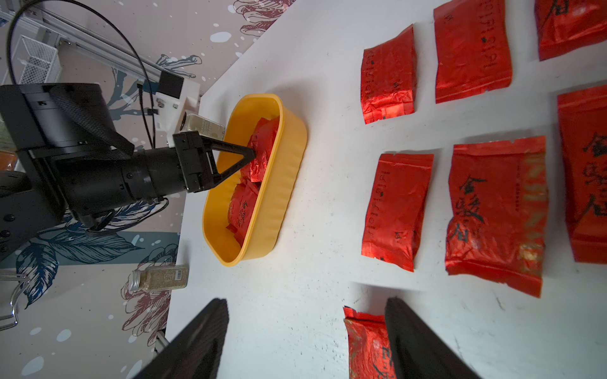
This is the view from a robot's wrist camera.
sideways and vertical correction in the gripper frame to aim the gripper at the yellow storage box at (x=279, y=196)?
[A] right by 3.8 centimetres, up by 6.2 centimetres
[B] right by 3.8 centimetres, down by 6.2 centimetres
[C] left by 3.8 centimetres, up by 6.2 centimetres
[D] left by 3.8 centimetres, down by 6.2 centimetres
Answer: [D] left by 3.8 centimetres, down by 6.2 centimetres
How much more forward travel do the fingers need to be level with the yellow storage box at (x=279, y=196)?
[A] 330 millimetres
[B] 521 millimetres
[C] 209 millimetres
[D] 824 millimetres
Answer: [C] 209 millimetres
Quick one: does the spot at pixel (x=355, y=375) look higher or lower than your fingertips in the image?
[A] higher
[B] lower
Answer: [B] lower
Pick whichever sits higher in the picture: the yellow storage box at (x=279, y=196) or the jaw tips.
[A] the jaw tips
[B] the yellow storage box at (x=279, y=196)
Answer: [B] the yellow storage box at (x=279, y=196)
